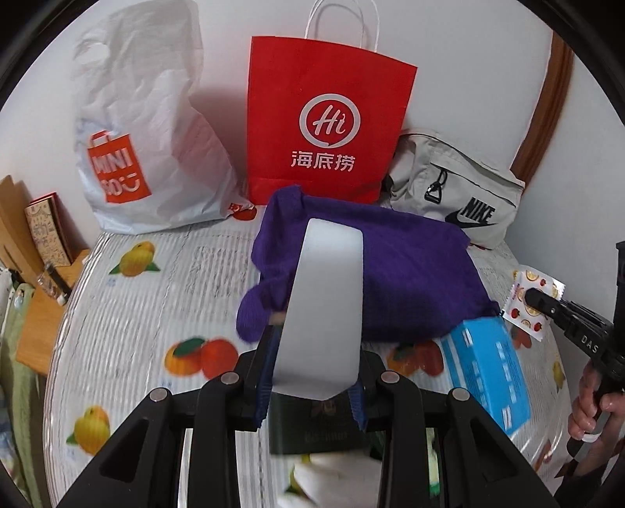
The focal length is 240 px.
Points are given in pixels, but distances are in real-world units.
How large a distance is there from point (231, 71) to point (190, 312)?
0.379 m

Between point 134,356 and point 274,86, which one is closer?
point 134,356

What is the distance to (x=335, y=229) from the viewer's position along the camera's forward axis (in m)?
0.116

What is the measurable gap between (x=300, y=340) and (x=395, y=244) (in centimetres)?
32.9

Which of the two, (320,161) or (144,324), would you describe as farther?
(320,161)

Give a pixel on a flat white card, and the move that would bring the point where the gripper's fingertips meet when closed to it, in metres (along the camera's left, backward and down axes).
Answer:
(326, 305), offset (-0.007, 0.040, -0.022)

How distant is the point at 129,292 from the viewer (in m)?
0.245

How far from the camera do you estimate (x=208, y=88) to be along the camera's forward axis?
0.290m

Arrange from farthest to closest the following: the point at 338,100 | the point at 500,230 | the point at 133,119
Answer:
the point at 500,230 → the point at 338,100 → the point at 133,119

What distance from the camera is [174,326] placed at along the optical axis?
235 millimetres

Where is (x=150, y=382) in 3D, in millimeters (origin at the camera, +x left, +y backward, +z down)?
(164, -190, 115)

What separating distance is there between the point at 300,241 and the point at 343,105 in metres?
0.203

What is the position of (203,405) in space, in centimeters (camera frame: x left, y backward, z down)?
(3.2, -6.0, 4.1)

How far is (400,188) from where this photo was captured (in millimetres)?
401

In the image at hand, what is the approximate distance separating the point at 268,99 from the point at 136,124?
16.7 centimetres

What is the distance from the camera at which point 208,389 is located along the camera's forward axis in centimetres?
6.9

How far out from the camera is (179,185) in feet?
0.822

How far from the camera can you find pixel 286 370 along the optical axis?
2.88 inches
